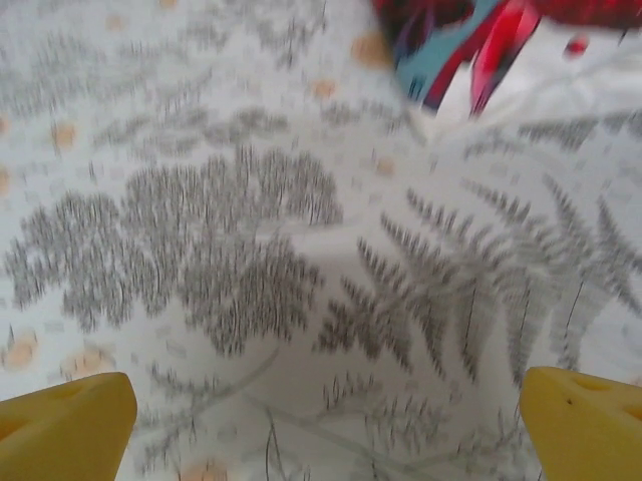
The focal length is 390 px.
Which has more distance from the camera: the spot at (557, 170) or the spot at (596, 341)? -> the spot at (557, 170)
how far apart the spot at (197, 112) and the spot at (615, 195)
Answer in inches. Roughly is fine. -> around 9 inches
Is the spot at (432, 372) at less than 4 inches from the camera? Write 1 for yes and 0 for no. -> 0
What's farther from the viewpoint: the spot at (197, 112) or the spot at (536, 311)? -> the spot at (197, 112)
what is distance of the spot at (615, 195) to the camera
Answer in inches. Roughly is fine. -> around 8 inches
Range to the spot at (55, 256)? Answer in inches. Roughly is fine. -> around 7 inches
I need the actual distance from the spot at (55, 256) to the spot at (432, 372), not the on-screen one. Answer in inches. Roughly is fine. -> around 7 inches
